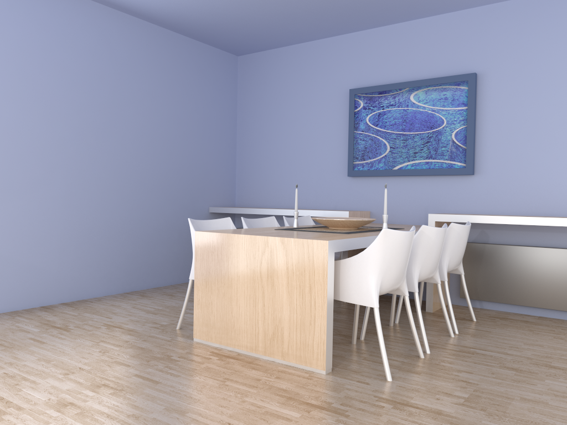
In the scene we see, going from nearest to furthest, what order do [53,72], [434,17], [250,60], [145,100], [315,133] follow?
[53,72], [434,17], [145,100], [315,133], [250,60]

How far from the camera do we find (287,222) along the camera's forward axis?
4.37 metres

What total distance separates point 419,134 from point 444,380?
2.66 m

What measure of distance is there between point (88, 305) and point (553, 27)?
454 cm

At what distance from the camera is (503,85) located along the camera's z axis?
14.0 ft

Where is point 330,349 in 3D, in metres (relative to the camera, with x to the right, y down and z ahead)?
(0.26, 0.74, 2.66)

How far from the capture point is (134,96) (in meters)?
4.82

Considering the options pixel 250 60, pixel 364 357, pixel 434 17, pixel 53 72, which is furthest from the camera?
pixel 250 60

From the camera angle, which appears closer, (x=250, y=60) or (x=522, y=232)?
(x=522, y=232)

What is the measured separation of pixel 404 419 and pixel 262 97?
14.5 feet

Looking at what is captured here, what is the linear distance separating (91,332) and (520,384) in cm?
266

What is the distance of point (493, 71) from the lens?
14.2 feet

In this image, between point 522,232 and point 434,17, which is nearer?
point 522,232

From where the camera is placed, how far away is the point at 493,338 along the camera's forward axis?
3393mm

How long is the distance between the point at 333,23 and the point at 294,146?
137cm

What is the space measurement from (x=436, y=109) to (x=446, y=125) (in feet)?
0.59

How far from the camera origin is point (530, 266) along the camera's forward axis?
409 cm

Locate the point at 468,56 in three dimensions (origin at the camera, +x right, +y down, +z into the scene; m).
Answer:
(1.67, -1.41, 4.44)

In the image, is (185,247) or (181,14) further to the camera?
(185,247)

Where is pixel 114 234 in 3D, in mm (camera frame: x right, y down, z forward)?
(-1612, 214, 4679)

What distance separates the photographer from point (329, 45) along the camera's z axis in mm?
5290

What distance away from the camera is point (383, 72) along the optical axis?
16.2 ft

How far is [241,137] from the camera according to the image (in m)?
6.02
